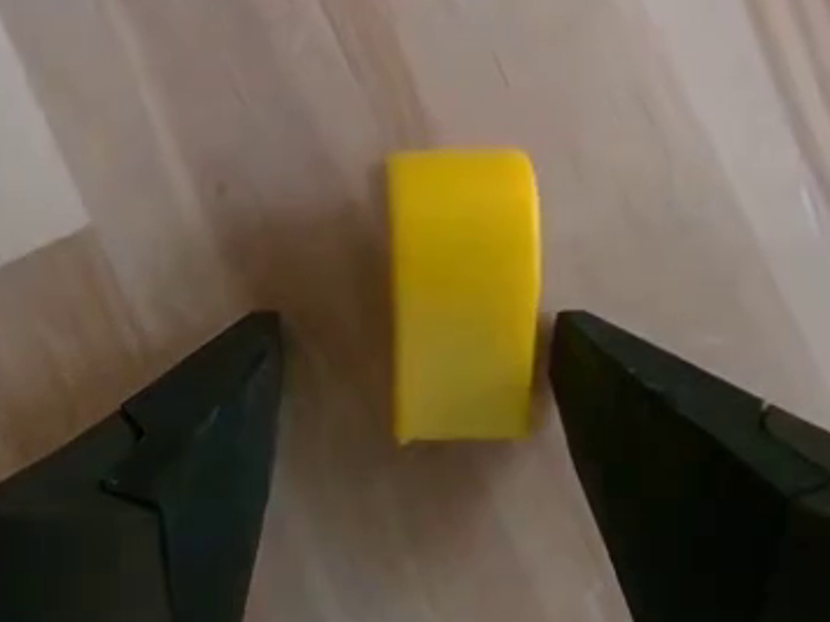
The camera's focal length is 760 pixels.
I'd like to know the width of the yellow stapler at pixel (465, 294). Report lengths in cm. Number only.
2

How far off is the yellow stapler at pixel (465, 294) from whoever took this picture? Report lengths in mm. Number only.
90

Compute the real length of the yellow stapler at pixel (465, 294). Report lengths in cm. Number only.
4

